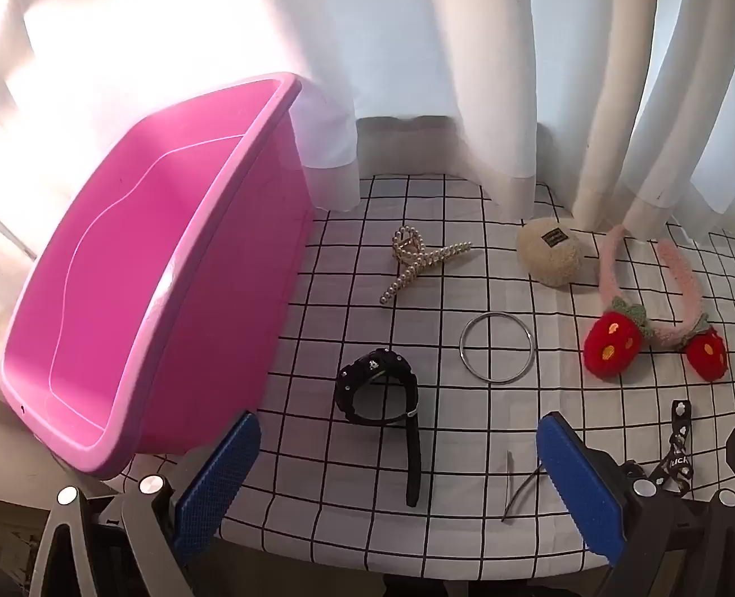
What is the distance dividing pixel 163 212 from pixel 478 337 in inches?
16.42

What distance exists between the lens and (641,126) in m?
0.236

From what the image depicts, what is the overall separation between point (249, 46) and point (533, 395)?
427 mm

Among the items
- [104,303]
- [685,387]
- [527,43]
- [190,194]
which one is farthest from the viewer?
[190,194]

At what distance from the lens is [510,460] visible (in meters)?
0.253

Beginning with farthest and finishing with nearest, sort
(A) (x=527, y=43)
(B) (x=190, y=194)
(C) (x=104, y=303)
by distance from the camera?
(B) (x=190, y=194) → (C) (x=104, y=303) → (A) (x=527, y=43)

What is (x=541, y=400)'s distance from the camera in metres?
0.272

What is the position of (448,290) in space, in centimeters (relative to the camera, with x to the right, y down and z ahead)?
(8.2, -0.9, 34.4)

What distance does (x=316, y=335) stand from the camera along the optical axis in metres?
0.344

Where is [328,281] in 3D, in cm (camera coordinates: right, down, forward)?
(-4.2, -1.9, 37.3)

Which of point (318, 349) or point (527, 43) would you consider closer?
point (527, 43)

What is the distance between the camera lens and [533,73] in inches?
8.55

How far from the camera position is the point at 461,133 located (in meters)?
0.356

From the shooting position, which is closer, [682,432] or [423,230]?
[682,432]

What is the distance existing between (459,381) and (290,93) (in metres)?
0.294

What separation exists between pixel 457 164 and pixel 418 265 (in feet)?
0.557

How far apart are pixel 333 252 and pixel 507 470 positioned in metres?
0.289

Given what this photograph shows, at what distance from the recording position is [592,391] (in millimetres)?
267

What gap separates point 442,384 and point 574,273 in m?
0.171

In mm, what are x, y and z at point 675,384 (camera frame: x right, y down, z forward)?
(322, 87, 246)

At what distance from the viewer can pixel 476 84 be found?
0.257 metres

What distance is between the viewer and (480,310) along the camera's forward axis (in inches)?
12.88

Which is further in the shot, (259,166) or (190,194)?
(190,194)
